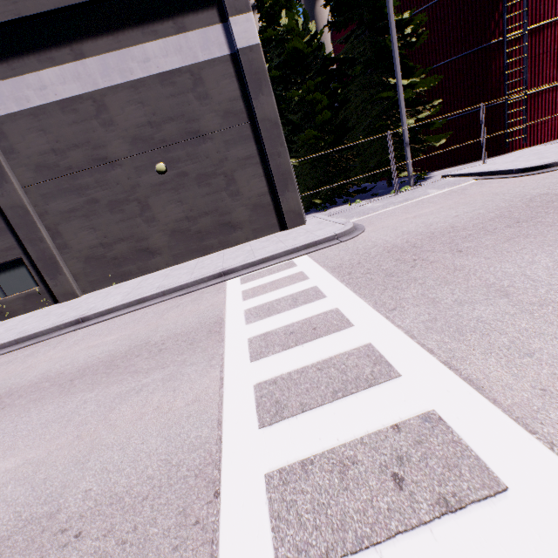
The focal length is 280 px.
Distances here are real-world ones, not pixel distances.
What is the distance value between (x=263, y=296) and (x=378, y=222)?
6.27 metres

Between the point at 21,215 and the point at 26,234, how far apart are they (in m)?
0.75

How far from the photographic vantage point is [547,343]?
3297 mm

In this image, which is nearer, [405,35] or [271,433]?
[271,433]

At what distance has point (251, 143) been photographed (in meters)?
12.3

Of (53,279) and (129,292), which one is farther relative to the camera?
(53,279)

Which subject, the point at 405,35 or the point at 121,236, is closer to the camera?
the point at 121,236

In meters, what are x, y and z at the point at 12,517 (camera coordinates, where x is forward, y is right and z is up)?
(3.18, -3.04, -2.72)

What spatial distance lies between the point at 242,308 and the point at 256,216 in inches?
291

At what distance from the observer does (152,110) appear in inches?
448

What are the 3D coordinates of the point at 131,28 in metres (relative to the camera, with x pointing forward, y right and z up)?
(10.52, -5.57, 9.45)

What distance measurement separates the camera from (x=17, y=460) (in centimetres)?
405

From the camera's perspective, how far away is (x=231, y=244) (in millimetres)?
13469

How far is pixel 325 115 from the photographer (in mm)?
15695

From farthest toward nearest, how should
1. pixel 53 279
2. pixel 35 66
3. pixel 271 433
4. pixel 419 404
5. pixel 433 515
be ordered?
1. pixel 53 279
2. pixel 35 66
3. pixel 271 433
4. pixel 419 404
5. pixel 433 515

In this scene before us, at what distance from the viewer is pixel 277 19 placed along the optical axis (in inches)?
688

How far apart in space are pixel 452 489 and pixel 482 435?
626 millimetres

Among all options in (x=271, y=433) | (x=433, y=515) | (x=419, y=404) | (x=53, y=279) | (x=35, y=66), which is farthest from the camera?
(x=53, y=279)

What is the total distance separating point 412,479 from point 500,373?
1643mm

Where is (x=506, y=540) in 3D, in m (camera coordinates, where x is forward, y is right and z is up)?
(1.90, 1.54, -1.77)

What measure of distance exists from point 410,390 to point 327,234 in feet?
25.2

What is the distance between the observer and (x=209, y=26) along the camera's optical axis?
35.8 ft

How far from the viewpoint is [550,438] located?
238 cm
